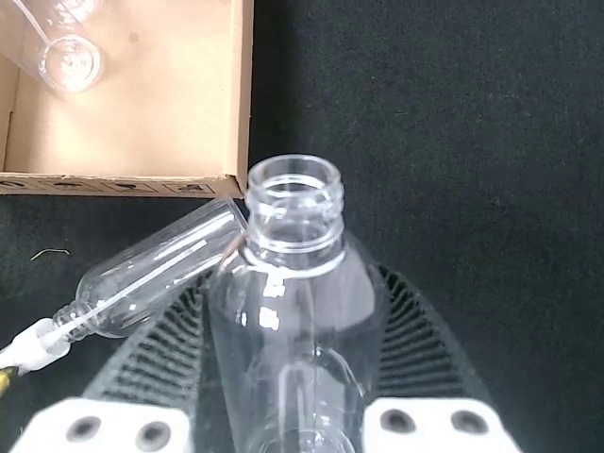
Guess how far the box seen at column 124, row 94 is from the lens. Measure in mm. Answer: 274 mm
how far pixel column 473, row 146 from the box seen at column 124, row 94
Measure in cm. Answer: 22.0 cm
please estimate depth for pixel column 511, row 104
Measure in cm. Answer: 26.6 cm
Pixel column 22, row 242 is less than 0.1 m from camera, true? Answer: no
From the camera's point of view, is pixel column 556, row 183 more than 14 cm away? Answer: yes
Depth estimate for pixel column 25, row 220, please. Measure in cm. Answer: 26.0 cm
